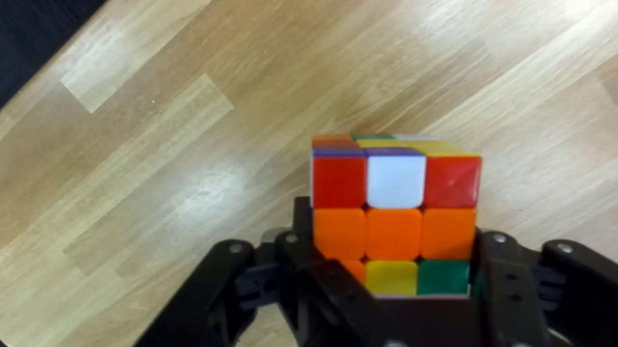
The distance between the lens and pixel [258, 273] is 11.4 centimetres.
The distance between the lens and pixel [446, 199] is 12.4 centimetres.
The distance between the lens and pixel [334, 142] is 15.4 centimetres.
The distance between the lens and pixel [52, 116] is 23.0 centimetres.
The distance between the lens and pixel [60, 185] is 24.4 centimetres.
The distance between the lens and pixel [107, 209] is 24.7 centimetres.
